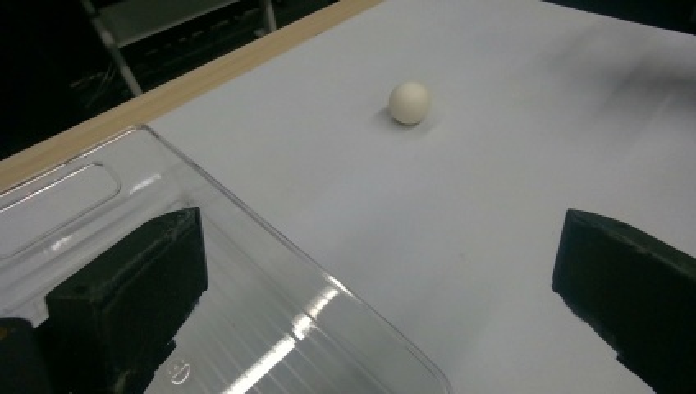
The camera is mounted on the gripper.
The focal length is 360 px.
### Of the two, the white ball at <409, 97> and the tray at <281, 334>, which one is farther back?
The white ball

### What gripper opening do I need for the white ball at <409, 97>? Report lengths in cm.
3.9 cm

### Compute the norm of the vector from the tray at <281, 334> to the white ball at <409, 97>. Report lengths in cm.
23.1 cm

